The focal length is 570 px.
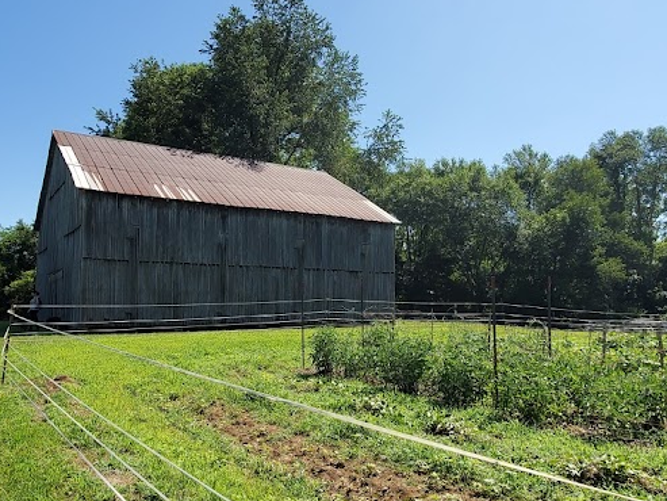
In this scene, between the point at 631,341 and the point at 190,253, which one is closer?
the point at 631,341

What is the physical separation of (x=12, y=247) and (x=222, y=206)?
924 inches

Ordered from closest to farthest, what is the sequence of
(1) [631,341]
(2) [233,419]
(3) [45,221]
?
(2) [233,419], (1) [631,341], (3) [45,221]

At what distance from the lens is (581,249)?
44319 millimetres

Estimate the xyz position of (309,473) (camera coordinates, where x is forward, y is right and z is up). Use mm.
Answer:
(5568, -258, -2168)

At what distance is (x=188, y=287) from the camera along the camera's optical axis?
23551 millimetres

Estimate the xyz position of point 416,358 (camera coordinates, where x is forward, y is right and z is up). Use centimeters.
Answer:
(913, 126, -169)

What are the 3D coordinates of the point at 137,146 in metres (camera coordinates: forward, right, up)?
(26.91, -9.56, 5.01)

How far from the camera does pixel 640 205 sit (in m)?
58.7

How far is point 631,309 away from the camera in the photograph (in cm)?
4606

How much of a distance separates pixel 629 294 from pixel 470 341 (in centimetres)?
4222

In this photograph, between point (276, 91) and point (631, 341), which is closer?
point (631, 341)

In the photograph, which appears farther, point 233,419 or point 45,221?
point 45,221

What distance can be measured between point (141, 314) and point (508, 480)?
1959 centimetres

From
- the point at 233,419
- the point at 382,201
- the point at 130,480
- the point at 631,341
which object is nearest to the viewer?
the point at 130,480

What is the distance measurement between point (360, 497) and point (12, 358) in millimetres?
10859

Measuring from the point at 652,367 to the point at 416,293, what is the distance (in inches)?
1598

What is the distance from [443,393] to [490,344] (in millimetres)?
3120

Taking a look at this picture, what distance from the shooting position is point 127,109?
44301 millimetres

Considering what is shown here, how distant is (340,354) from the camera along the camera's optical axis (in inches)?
414

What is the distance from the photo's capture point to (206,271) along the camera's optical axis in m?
24.0

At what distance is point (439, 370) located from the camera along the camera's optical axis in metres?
8.78

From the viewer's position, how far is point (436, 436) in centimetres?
658
